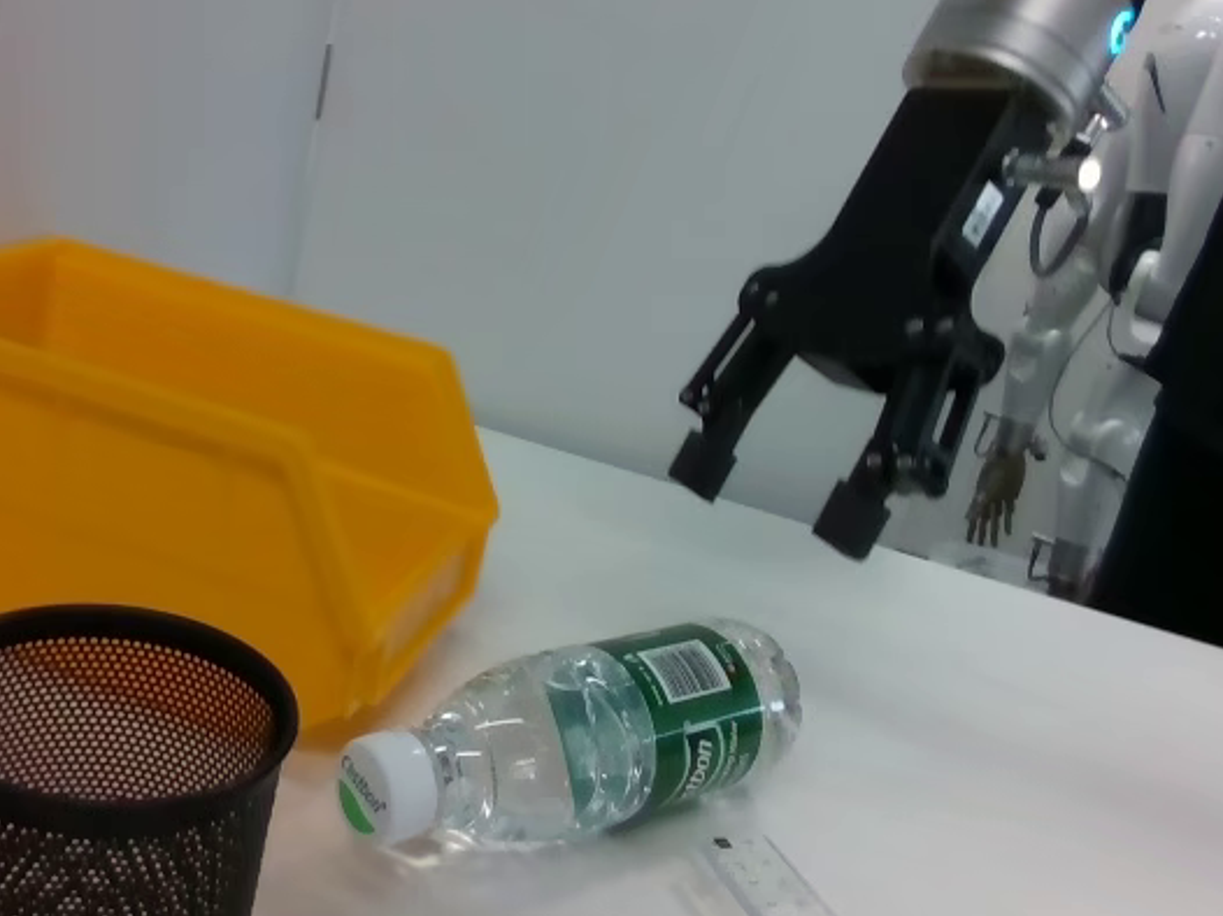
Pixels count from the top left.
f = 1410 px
Input: How broad is the bottle cap in inches?
Output: about 1.2 inches
Input: Taking depth into account, what's the distance between the yellow bin at [80, 424] and the bottle cap at [387, 773] in inches?
Output: about 6.0 inches
Input: Checking: how far is the yellow bin from my camera right now in inches?
Output: about 18.1 inches
Input: Where along the depth axis is the ruler, counting from the camera in inches?
Output: about 18.1 inches
